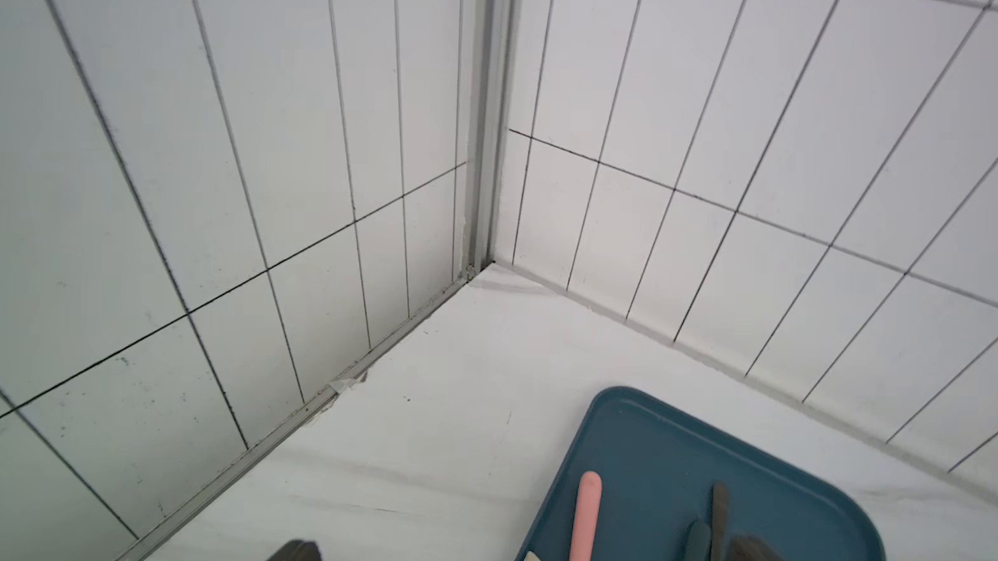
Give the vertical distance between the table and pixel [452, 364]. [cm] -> Measured up from the table, pixel [452, 364] is at 0.0 cm.
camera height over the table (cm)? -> The camera is 29.5 cm above the table.
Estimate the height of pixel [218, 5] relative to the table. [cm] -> Measured up from the table, pixel [218, 5] is at 24.9 cm.
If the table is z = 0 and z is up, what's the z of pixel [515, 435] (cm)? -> Relative to the table, the height of pixel [515, 435] is 0.0 cm.
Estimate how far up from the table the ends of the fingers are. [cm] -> The tool tip's height over the table is 19.8 cm.
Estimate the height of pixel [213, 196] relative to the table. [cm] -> Pixel [213, 196] is 14.9 cm above the table.
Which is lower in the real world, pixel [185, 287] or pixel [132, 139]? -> Of pixel [185, 287] and pixel [132, 139], pixel [185, 287] is lower.
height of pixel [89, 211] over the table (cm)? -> Relative to the table, the height of pixel [89, 211] is 16.1 cm.
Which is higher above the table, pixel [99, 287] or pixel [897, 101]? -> The one that's higher is pixel [897, 101].
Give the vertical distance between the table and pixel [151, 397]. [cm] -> Relative to the table, the height of pixel [151, 397] is 3.3 cm.
